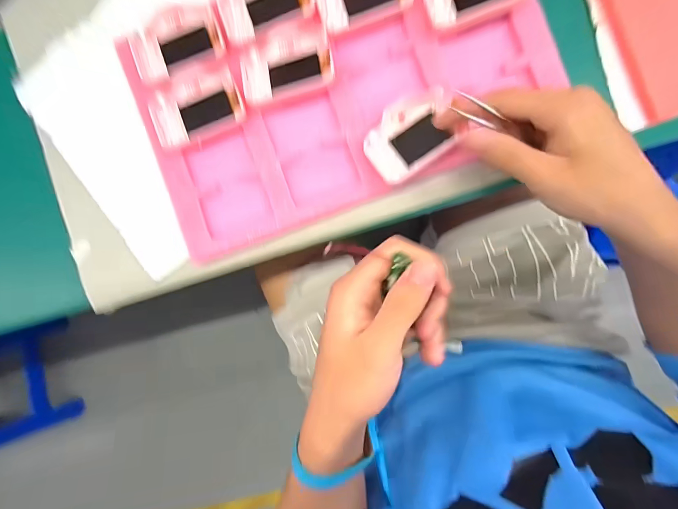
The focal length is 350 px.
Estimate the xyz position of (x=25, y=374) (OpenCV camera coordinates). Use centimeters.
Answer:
(-88.3, 33.5, 97.4)

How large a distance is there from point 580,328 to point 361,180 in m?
0.32

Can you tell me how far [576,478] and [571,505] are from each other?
0.78 inches

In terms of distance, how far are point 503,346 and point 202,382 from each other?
1328mm

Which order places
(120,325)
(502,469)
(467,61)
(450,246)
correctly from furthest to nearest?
1. (120,325)
2. (450,246)
3. (467,61)
4. (502,469)

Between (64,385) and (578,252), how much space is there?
135.6cm

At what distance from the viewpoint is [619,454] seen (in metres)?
0.23

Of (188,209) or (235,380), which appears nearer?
(188,209)

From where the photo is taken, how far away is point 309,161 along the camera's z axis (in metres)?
0.32

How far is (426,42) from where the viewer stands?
30.8 cm

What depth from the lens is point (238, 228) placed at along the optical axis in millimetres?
324

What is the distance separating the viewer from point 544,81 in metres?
0.30

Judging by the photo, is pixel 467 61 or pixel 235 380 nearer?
pixel 467 61

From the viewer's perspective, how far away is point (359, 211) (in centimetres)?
31.8

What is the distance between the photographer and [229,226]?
0.33 m

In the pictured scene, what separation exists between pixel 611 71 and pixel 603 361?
29.5 centimetres

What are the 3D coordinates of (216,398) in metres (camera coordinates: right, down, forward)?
(-0.514, 0.604, 1.454)

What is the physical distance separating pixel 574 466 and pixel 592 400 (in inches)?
4.13

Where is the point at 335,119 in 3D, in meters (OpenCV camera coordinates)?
(-0.003, -0.125, 0.318)

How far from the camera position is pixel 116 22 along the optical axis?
374 millimetres

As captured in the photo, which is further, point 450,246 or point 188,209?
point 450,246

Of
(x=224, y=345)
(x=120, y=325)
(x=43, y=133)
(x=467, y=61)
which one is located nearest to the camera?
(x=467, y=61)

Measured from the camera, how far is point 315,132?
0.32m
